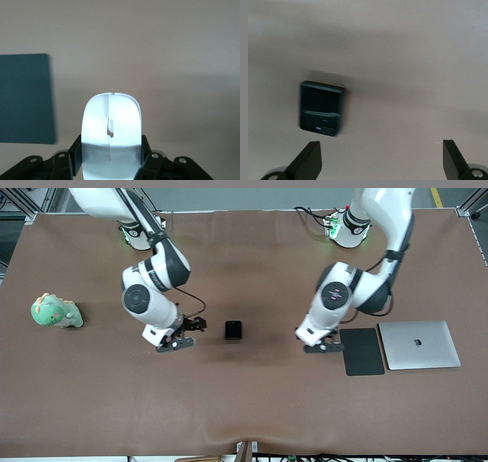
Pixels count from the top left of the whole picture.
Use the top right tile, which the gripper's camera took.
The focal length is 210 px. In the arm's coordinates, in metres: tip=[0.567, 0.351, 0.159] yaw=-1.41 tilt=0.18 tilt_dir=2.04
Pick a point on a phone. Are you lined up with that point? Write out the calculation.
Phone: pixel (320, 108)
Spot straight below the gripper: (406, 89)
Error right in the picture ≈ -0.137 m
Error up in the picture ≈ -0.032 m
Picture right, in the arm's axes = (cos(yaw), sin(yaw)) = (cos(-1.41), sin(-1.41)) = (0.160, -0.987)
Picture up, in the arm's axes = (-sin(yaw), cos(yaw)) = (0.987, 0.160)
Move = error right * picture right + error up * picture up = -0.137 * (0.160, -0.987) + (-0.032) * (0.987, 0.160) = (-0.054, 0.130) m
Target = tip + move = (0.567, 0.351) + (-0.054, 0.130) = (0.513, 0.481) m
Length of the move = sqrt((-0.054)^2 + 0.130^2) = 0.141 m
Lined up (within 0.02 m)? 0.141 >= 0.02, so no
